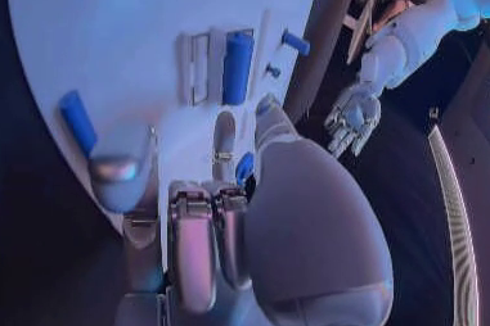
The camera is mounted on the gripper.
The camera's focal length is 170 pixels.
Planning a pinch grasp on the blue cylinder: how wide is it?
Options: 7 millimetres | 26 millimetres | 13 millimetres
-> 26 millimetres
Let me know the depth of the blue cylinder.
Options: 345 millimetres | 158 millimetres
-> 158 millimetres
